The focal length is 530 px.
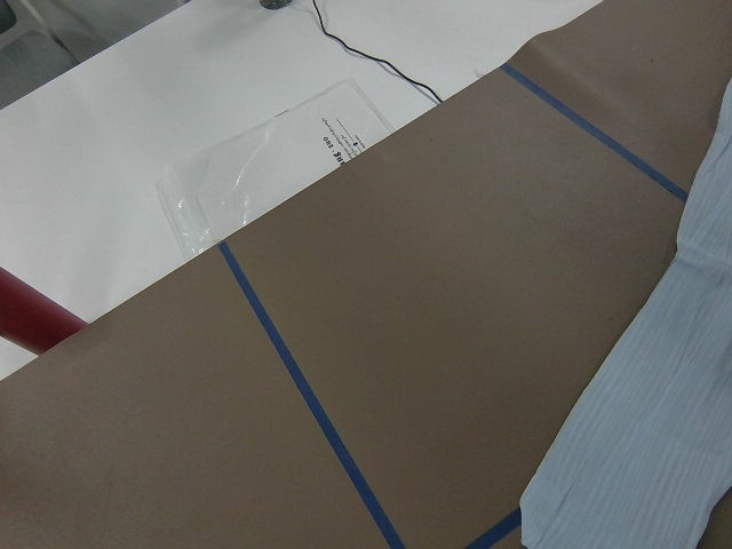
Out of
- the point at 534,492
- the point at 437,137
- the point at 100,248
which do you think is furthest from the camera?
the point at 100,248

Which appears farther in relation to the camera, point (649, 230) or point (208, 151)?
point (208, 151)

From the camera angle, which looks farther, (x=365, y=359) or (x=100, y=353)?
(x=100, y=353)

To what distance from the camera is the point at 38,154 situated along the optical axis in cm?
91.5

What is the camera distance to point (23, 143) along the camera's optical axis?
94.1 cm

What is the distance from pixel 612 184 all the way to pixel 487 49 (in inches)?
15.38

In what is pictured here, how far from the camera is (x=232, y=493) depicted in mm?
457

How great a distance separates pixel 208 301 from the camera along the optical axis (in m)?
0.56

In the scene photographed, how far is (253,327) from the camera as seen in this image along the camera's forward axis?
0.54 meters

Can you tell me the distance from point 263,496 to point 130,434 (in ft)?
0.50

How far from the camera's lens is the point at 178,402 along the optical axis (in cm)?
51.1

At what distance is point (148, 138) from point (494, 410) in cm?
72.1

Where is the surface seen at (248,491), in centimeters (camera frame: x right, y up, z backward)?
(-10.1, -18.3, -45.5)

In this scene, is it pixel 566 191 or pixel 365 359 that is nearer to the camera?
pixel 365 359

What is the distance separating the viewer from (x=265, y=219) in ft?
1.97

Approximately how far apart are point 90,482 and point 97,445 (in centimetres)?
3.3

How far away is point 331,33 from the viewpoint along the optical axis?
0.92 m

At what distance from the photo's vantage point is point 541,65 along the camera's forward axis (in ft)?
2.07

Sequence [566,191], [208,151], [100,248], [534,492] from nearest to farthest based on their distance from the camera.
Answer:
[534,492], [566,191], [100,248], [208,151]

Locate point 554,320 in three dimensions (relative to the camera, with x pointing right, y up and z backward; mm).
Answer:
(167, -39, -475)

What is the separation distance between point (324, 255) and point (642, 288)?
30.4 cm

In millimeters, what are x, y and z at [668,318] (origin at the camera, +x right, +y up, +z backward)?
(257, -35, -452)

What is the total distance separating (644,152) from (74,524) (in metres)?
0.65
